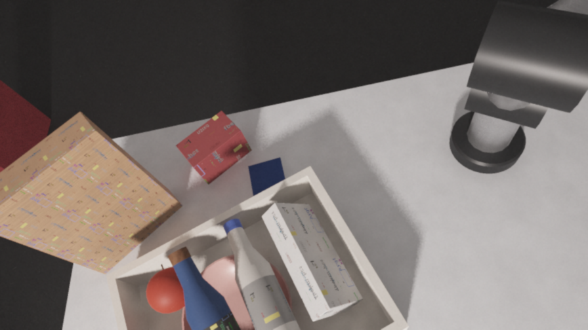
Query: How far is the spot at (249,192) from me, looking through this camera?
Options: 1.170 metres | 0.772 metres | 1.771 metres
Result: 0.772 metres
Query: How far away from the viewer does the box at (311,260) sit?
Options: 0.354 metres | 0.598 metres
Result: 0.598 metres
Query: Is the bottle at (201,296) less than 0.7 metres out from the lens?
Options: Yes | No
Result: Yes
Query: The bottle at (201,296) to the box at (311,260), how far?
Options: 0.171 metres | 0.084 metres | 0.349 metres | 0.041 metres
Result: 0.171 metres
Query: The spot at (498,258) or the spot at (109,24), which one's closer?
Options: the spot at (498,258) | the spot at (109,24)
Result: the spot at (498,258)
